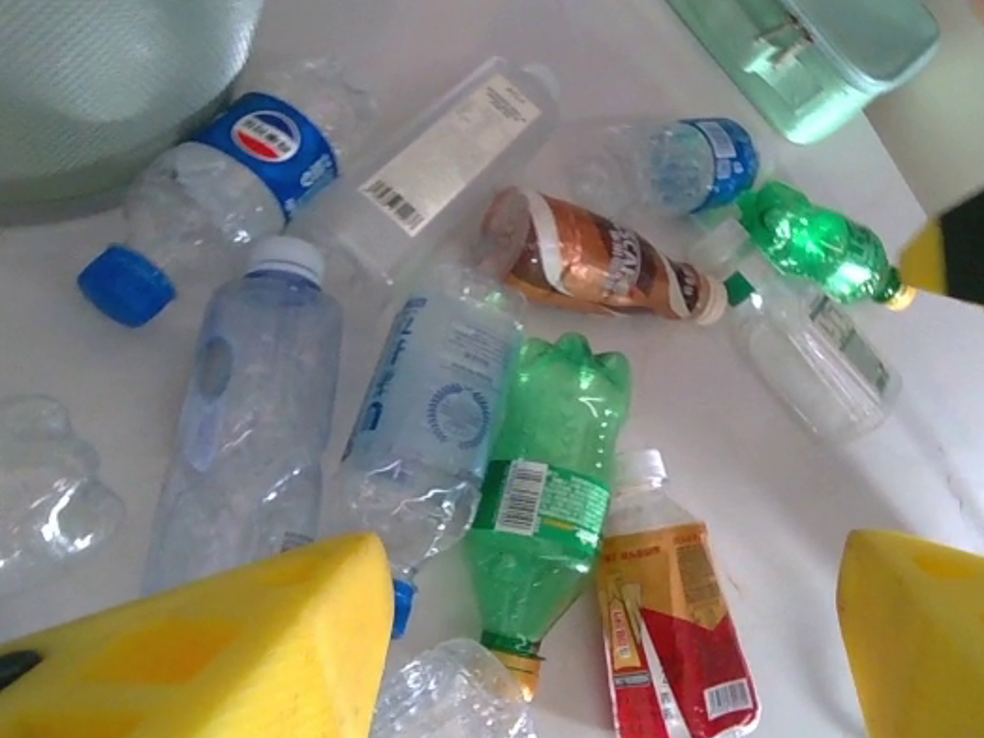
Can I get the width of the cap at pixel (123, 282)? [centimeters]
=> 3.0 centimeters.
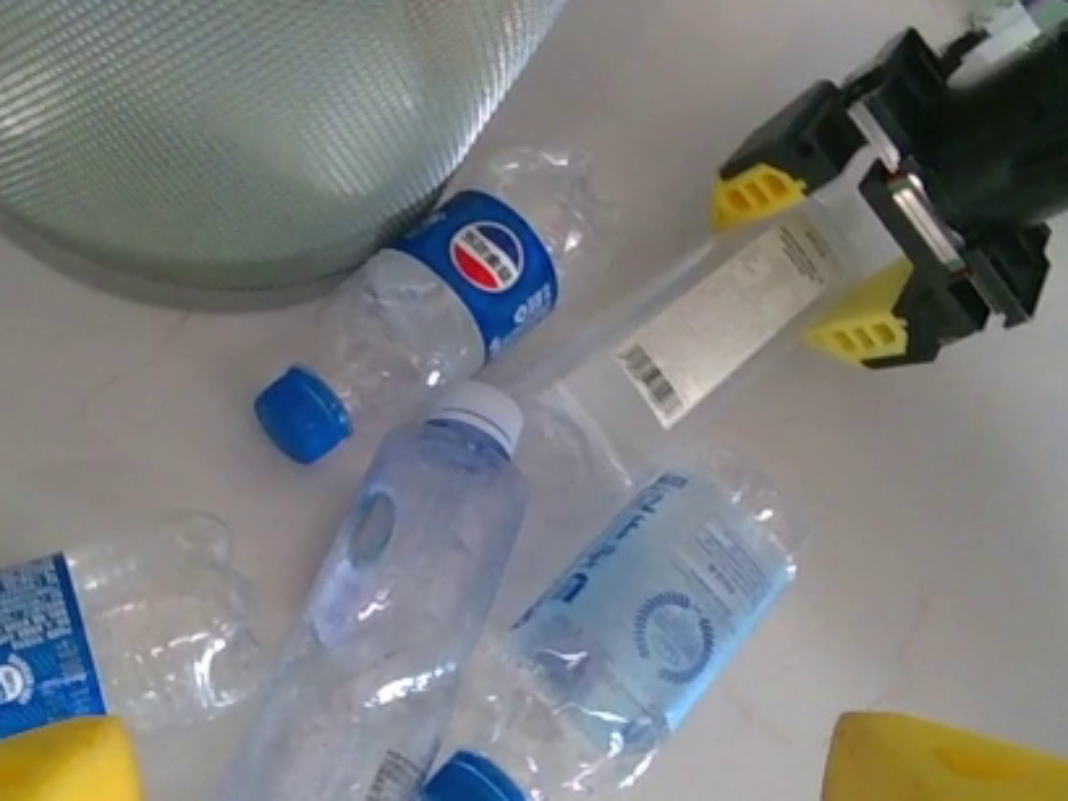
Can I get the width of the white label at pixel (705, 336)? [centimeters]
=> 3.4 centimeters.
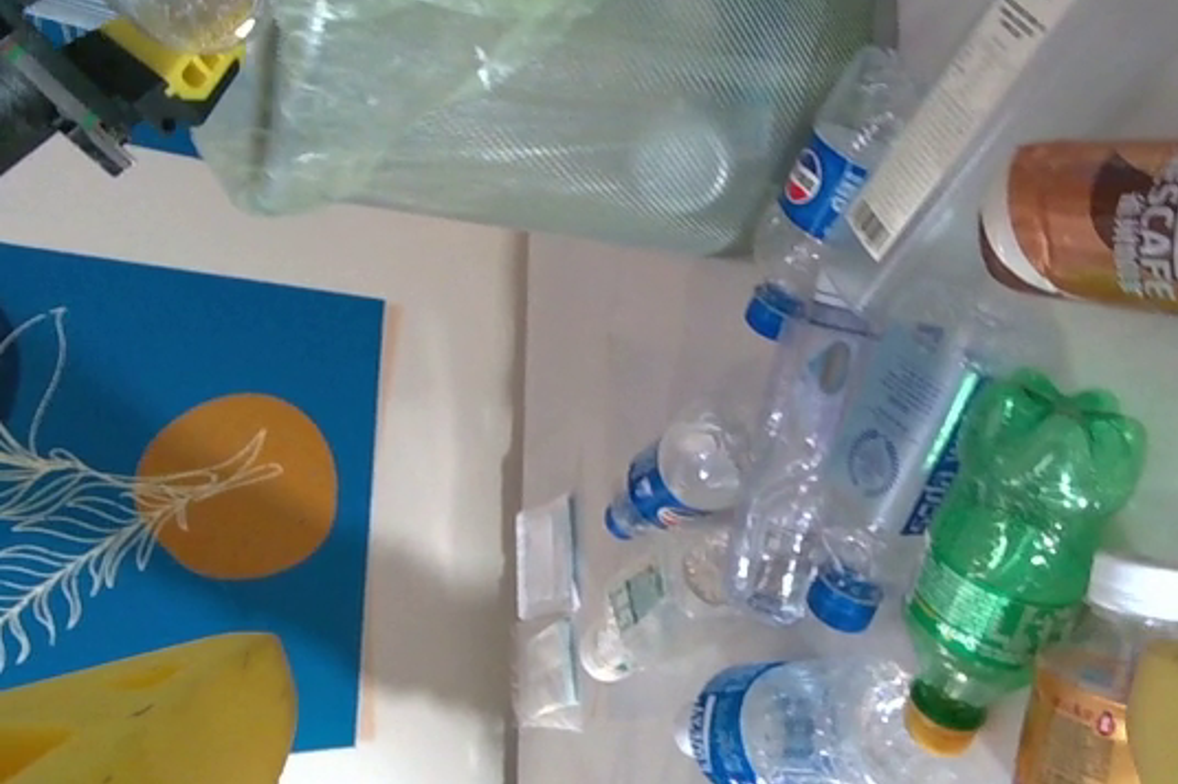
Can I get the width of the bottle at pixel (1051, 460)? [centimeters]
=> 5.4 centimeters.
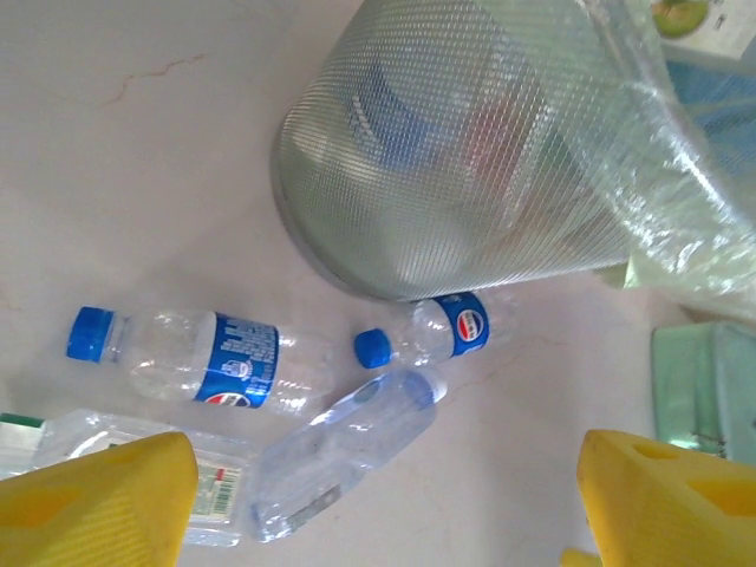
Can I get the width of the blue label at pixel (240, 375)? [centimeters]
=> 3.9 centimeters.
